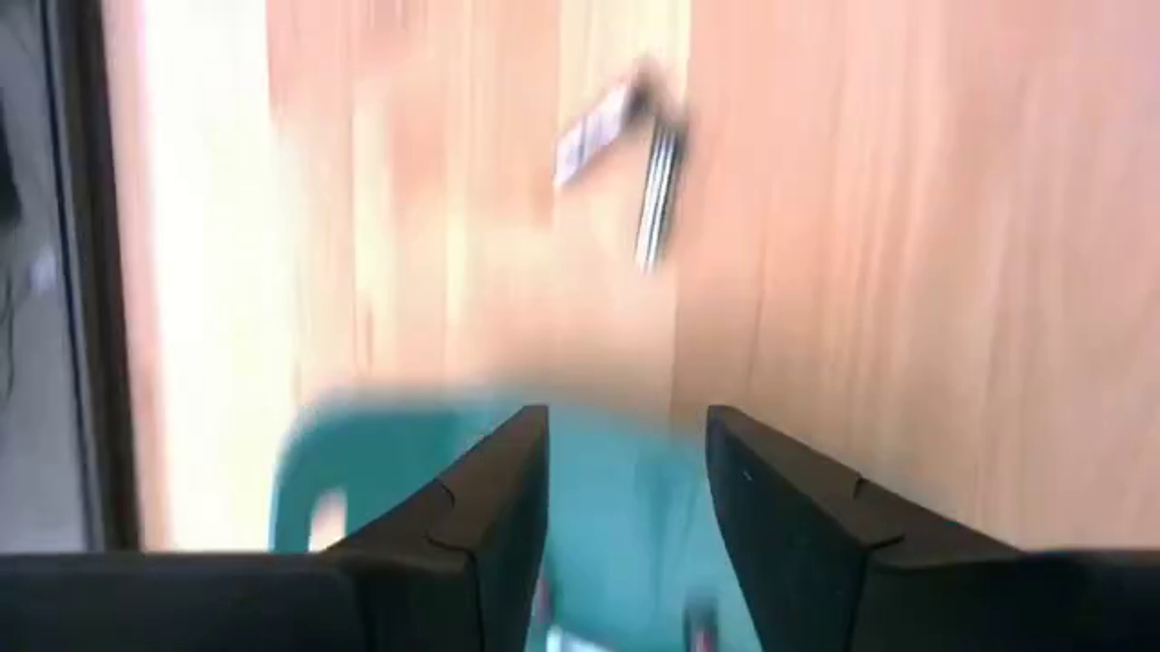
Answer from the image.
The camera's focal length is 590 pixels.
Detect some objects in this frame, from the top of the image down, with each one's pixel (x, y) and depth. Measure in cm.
- silver battery: [662, 172]; 19.4 cm
- teal plastic bin: [633, 538]; 21.4 cm

